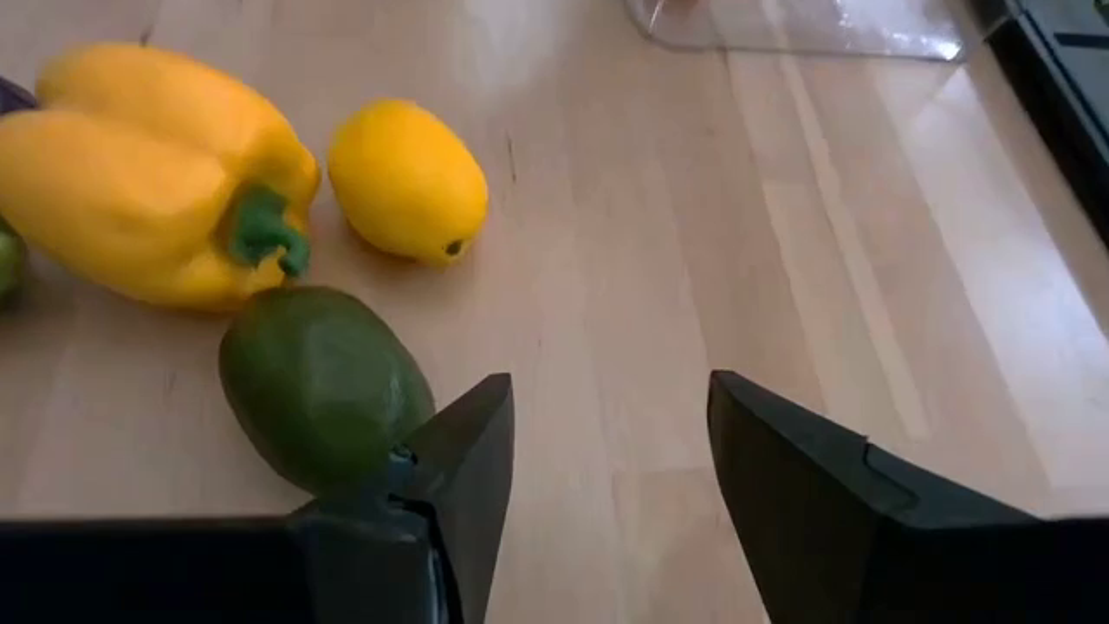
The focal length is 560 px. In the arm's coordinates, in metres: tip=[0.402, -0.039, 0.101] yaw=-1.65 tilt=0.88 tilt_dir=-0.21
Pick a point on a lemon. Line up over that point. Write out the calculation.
Lemon: pixel (408, 179)
Going straight down, the gripper lands at: (536, 505)
Offset right in the picture: about -0.052 m
Offset up in the picture: about 0.096 m
Picture right, in the arm's axes = (cos(yaw), sin(yaw)) = (cos(-1.65), sin(-1.65)) = (-0.079, -0.997)
Picture up, in the arm's axes = (-sin(yaw), cos(yaw)) = (0.997, -0.079)
Move = offset right * picture right + offset up * picture up = -0.052 * (-0.079, -0.997) + 0.096 * (0.997, -0.079) = (0.100, 0.044) m
New position = tip + move = (0.402, -0.039) + (0.100, 0.044) = (0.502, 0.005) m
Length of the move = sqrt(0.100^2 + 0.044^2) = 0.109 m
Lined up before moving (within 0.02 m)? 0.109 >= 0.02, so no
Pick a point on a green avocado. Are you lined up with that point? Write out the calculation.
Green avocado: pixel (321, 385)
Going straight down, the gripper lands at: (536, 505)
Offset right in the picture: about -0.066 m
Offset up in the picture: about 0.020 m
Picture right, in the arm's axes = (cos(yaw), sin(yaw)) = (cos(-1.65), sin(-1.65)) = (-0.079, -0.997)
Picture up, in the arm's axes = (-sin(yaw), cos(yaw)) = (0.997, -0.079)
Move = offset right * picture right + offset up * picture up = -0.066 * (-0.079, -0.997) + 0.020 * (0.997, -0.079) = (0.025, 0.064) m
New position = tip + move = (0.402, -0.039) + (0.025, 0.064) = (0.427, 0.025) m
Length of the move = sqrt(0.025^2 + 0.064^2) = 0.069 m
Lined up (within 0.02 m)? 0.069 >= 0.02, so no
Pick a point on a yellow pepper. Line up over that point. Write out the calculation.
Yellow pepper: pixel (156, 172)
Going straight down, the gripper lands at: (536, 505)
Offset right in the picture: about -0.117 m
Offset up in the picture: about 0.073 m
Picture right, in the arm's axes = (cos(yaw), sin(yaw)) = (cos(-1.65), sin(-1.65)) = (-0.079, -0.997)
Picture up, in the arm's axes = (-sin(yaw), cos(yaw)) = (0.997, -0.079)
Move = offset right * picture right + offset up * picture up = -0.117 * (-0.079, -0.997) + 0.073 * (0.997, -0.079) = (0.082, 0.111) m
New position = tip + move = (0.402, -0.039) + (0.082, 0.111) = (0.484, 0.072) m
Length of the move = sqrt(0.082^2 + 0.111^2) = 0.138 m
Lined up before moving (within 0.02 m)? 0.138 >= 0.02, so no
